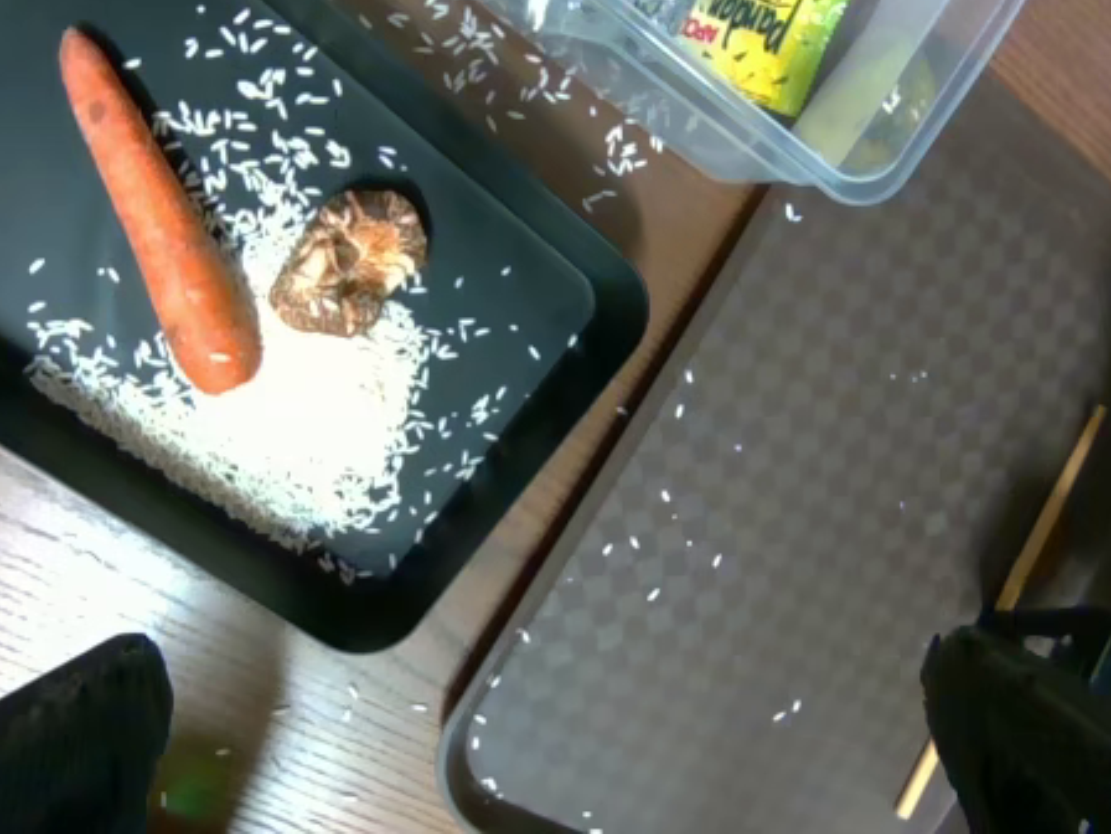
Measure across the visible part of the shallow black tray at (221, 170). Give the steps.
Physical size ≈ 19.5 cm
Edge pixels: (43, 465), (324, 0)
Apparent size = √((324 - 43)² + (465 - 0)²) = 543 px
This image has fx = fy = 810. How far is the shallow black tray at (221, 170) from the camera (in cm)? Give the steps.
Distance = focal length × physical size / apparent size = 810 × 19.5 / 543 = 29.1 cm
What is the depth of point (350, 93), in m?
0.31
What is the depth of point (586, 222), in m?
0.31
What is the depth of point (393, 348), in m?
0.33
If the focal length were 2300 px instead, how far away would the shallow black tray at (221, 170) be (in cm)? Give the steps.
Distance = focal length × physical size / apparent size = 2300 × 19.5 / 543 = 82.6 cm
